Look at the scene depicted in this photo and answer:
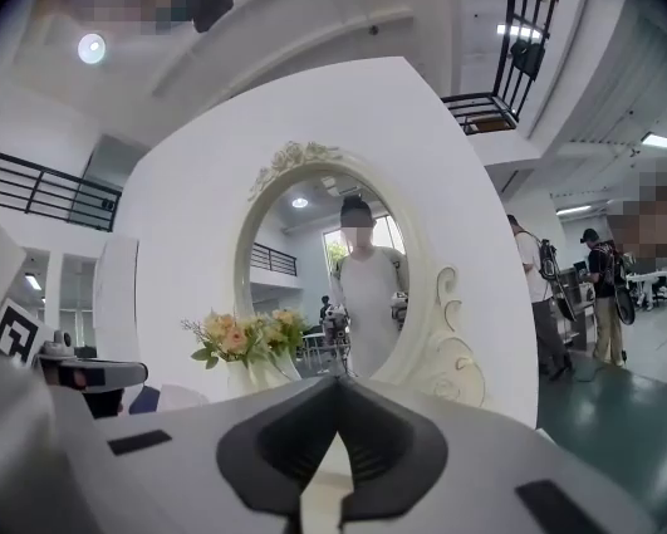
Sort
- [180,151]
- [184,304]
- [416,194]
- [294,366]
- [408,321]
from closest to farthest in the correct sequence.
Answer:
1. [408,321]
2. [416,194]
3. [294,366]
4. [184,304]
5. [180,151]

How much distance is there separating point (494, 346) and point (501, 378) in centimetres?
7.8

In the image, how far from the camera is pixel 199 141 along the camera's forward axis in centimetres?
91.2

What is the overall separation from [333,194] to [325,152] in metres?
0.109

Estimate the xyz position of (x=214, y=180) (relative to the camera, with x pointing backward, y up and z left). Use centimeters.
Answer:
(-68.2, 36.4, 48.7)

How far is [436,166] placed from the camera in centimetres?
39.1

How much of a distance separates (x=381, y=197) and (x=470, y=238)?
0.683ft

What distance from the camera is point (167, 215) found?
0.868m

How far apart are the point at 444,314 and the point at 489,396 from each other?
0.208 m

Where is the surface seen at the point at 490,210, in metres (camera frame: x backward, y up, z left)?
(-0.339, 0.131, -0.340)

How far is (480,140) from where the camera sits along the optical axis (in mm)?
1665

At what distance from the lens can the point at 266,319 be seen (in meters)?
0.401

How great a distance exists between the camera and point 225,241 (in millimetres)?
559

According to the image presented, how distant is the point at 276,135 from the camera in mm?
580

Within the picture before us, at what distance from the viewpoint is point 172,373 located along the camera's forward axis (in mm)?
665

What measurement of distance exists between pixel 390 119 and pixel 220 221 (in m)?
0.611

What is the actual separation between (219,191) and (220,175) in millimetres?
88

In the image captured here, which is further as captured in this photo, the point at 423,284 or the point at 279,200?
the point at 279,200

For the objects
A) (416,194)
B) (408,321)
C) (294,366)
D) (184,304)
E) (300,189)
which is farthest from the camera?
(184,304)

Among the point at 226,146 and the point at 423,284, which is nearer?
the point at 423,284

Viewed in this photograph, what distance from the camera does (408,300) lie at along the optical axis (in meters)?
0.341

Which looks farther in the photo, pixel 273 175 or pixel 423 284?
pixel 273 175

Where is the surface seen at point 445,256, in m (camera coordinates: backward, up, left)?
(-0.343, 0.023, -0.220)
